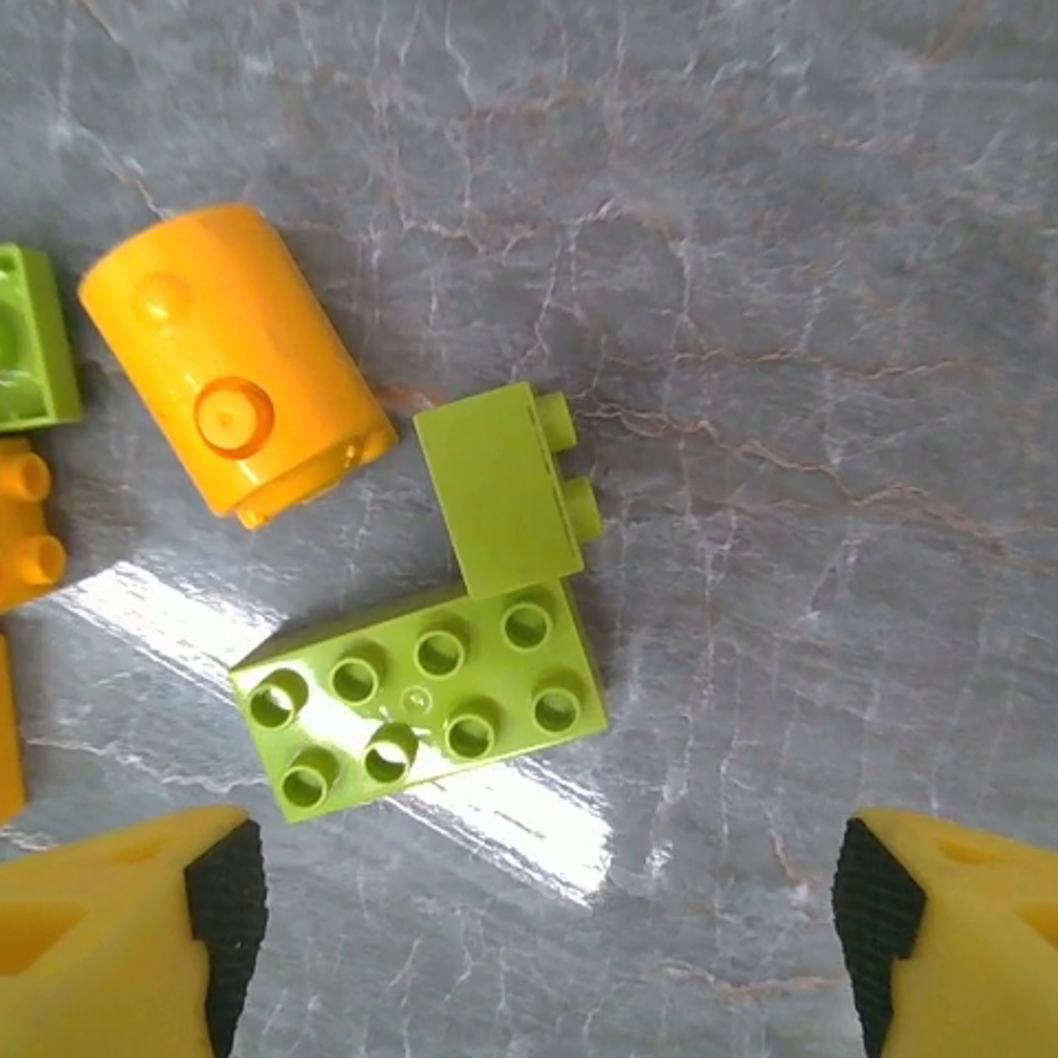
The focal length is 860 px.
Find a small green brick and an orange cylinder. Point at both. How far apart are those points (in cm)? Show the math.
Small green brick: at (499, 492), depth ≈ 13.7 cm
Orange cylinder: at (234, 360), depth ≈ 13.7 cm
Difference in the image plane ≈ 4.7 cm
Depth difference = 13.7 - 13.7 = 0.0 cm
Distance = √(difference in the image plane² + depth difference²) = √(4.7² + 0.0²) = 4.7 cm
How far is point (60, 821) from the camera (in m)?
0.182
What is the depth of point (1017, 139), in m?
0.156
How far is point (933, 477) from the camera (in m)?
0.165
